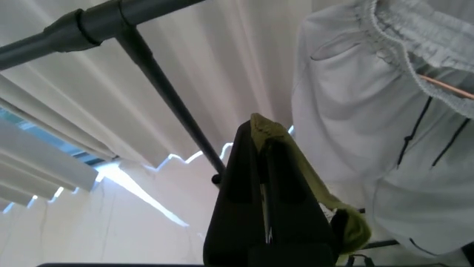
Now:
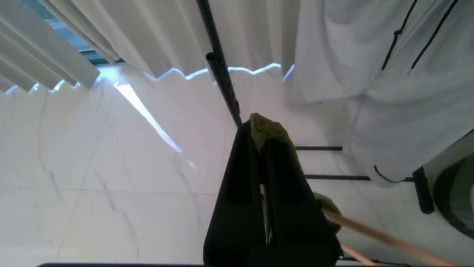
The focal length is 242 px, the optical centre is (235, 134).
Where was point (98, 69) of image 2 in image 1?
[96, 168]
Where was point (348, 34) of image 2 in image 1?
[349, 128]
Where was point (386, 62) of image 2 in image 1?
[401, 159]
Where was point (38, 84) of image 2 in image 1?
[35, 197]
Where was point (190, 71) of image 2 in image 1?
[188, 155]
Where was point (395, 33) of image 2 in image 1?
[406, 138]
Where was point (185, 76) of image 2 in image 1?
[184, 161]
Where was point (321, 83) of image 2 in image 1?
[329, 166]
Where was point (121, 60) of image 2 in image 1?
[117, 156]
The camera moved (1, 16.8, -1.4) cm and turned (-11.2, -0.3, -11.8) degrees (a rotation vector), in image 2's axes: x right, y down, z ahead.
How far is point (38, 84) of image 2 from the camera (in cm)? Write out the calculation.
Same point in image 1: (35, 197)
Lens distortion: small
With the camera's turn undone = (35, 197) rotated by (11.2, 0.3, 11.8) degrees = (36, 108)
Parallax in y = 108 − 84 = 24 px
Pixels from centre = 108 − 134 = -26 px
Depth = (focal length × move down − pixels from centre × move ahead) ÷ parallax = (242 × 16.8 − (-26) × (-1.4)) ÷ 24 = (4065.6 − 36.4) ÷ 24 = 4029.2 ÷ 24 = 167.9 cm
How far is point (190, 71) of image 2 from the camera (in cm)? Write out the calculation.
Same point in image 1: (188, 155)
Lens distortion: small
With the camera's turn undone = (188, 155) rotated by (11.2, 0.3, 11.8) degrees = (191, 98)
Parallax in y = 98 − 71 = 27 px
Pixels from centre = 98 − 134 = -36 px
Depth = (focal length × move down − pixels from centre × move ahead) ÷ parallax = (242 × 16.8 − (-36) × (-1.4)) ÷ 27 = (4065.6 − 50.4) ÷ 27 = 4015.2 ÷ 27 = 148.7 cm
